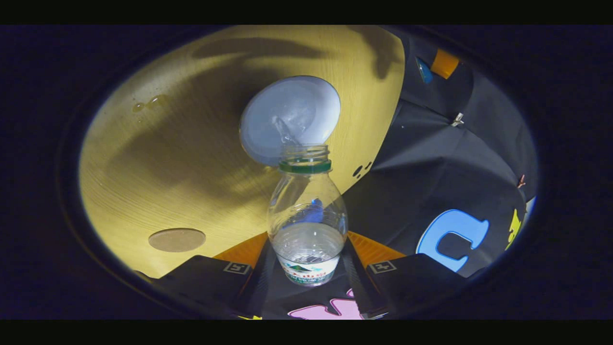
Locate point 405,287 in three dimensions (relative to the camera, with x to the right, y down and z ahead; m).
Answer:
(0.048, 0.059, 0.043)

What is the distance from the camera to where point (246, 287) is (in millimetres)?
53

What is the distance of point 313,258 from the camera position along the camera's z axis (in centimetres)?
9.6

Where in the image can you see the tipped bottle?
[307, 216]

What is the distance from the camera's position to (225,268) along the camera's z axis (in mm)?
64

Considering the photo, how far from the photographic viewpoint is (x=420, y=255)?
6.7cm

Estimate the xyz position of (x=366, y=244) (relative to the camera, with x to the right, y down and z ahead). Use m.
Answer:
(0.046, 0.061, 0.103)

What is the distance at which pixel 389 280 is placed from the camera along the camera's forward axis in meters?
0.053

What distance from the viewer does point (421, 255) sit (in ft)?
0.219

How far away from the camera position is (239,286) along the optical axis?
0.165 ft

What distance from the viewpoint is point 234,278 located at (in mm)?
57
